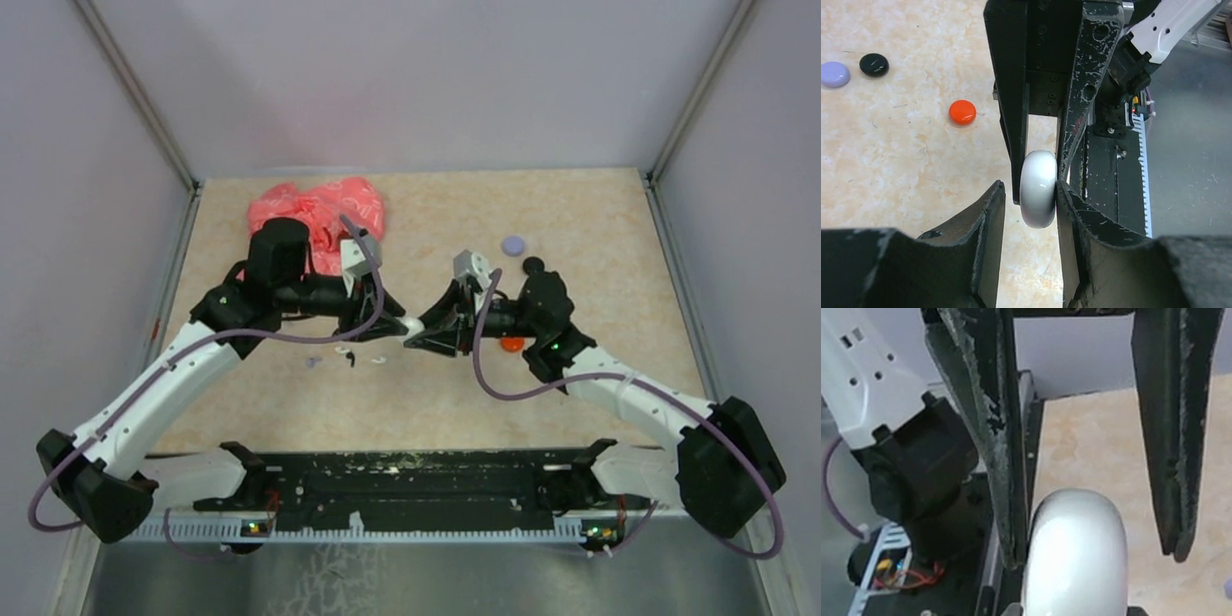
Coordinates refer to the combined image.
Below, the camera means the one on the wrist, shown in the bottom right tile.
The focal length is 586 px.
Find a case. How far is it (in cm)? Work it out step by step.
Position in the image: (1074, 602)
Endpoints: (1021, 604), (1127, 604)
Size in the image = 1127 − 1021 = 106 px
True size ≈ 2.1 cm
Depth = focal length × true size / size in the image = 586 × 2.1 / 106 = 11.6 cm
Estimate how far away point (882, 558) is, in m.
0.554
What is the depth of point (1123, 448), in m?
0.618
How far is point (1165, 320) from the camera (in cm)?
11.8
